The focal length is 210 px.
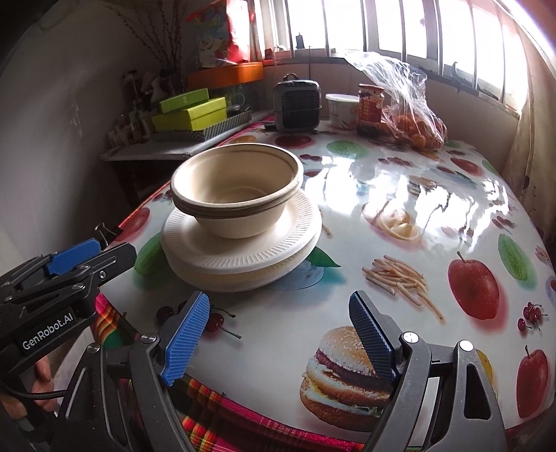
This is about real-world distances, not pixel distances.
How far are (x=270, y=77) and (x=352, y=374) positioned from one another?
93.0 cm

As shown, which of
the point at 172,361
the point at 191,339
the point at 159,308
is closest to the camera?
the point at 172,361

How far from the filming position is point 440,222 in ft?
0.742

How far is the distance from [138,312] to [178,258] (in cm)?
7.7

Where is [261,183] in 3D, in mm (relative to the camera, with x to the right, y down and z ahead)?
(-19, -62, 245)

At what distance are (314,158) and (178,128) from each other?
465 mm

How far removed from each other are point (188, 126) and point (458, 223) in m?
0.676

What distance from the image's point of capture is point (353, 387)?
116mm

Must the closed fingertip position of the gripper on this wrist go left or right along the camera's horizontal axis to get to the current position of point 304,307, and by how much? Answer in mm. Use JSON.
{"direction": "right", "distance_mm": 21}

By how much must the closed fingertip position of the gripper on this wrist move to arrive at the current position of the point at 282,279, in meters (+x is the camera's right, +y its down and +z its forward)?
(0.003, 0.003, 0.065)

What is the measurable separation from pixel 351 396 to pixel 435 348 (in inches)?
3.28

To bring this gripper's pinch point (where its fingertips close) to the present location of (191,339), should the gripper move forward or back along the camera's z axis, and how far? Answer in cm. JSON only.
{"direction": "back", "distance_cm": 4.2}

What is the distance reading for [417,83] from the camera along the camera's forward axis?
1.254 ft

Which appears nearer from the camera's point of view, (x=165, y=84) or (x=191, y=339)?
(x=191, y=339)

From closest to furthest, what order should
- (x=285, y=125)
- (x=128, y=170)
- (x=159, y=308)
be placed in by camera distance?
(x=159, y=308), (x=285, y=125), (x=128, y=170)

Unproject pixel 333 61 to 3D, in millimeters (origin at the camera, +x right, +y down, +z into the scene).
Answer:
(201, -635, 562)

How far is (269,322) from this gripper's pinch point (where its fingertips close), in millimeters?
49

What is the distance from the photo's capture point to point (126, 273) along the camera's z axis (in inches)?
8.38

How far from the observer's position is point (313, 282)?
188mm

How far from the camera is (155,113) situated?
646mm

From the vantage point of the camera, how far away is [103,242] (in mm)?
260

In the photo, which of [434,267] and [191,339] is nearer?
[191,339]

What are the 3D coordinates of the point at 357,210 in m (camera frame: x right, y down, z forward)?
(0.100, -0.032, 0.254)

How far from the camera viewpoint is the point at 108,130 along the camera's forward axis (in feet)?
2.370

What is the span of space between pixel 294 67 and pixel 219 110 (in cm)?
35.6

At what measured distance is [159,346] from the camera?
67 mm

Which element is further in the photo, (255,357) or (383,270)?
(383,270)
